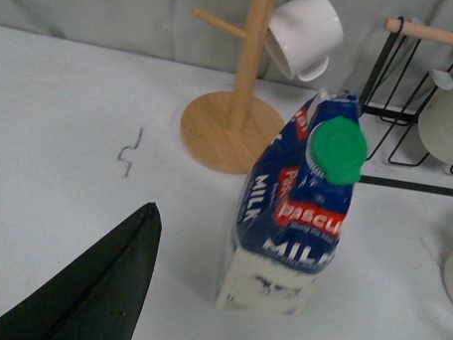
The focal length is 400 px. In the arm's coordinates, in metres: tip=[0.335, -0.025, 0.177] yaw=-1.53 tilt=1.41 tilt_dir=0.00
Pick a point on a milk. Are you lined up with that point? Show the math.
Milk: pixel (294, 228)
Where the gripper would land if lowered straight down: below the picture
Error right in the picture: about 0.027 m
Error up in the picture: about 0.070 m
Picture right, in the arm's axes = (cos(yaw), sin(yaw)) = (cos(-1.53), sin(-1.53)) = (0.041, -0.999)
Picture up, in the arm's axes = (-sin(yaw), cos(yaw)) = (0.999, 0.041)
Move = error right * picture right + error up * picture up = 0.027 * (0.041, -0.999) + 0.070 * (0.999, 0.041) = (0.071, -0.024) m
New position = tip + move = (0.335, -0.025) + (0.071, -0.024) = (0.406, -0.049) m
Distance to move = sqrt(0.071^2 + (-0.024)^2) = 0.075 m
Lined up (within 0.02 m)? 0.075 >= 0.02, so no
